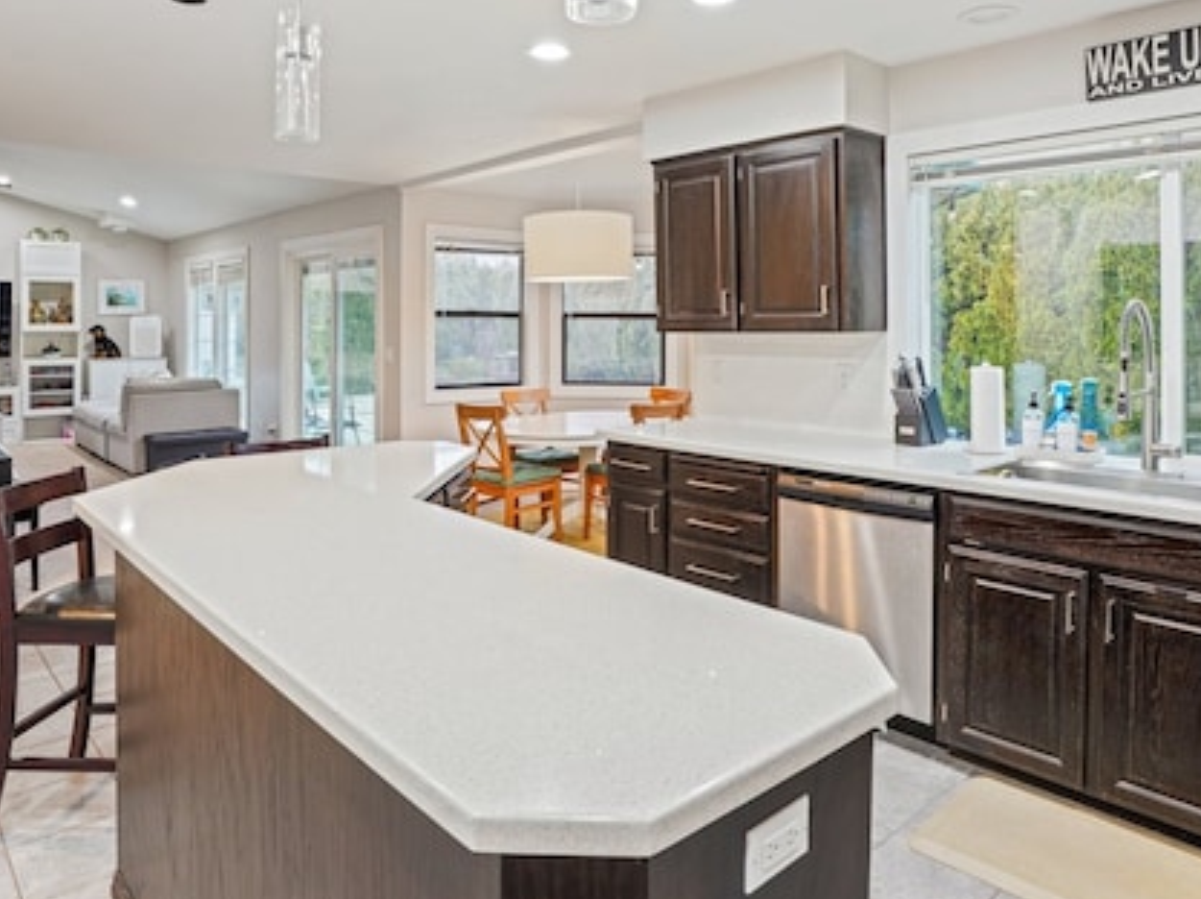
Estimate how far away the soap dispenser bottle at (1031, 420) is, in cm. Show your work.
Opposite edges: (1033, 390), (1031, 449)
Physical size ≈ 21.8 cm
Apparent size = √((1033 - 1031)² + (449 - 390)²) = 59 px
Focal length ≈ 880 px
Distance = focal length × physical size / apparent size = 880 × 21.8 / 59 = 325.2 cm
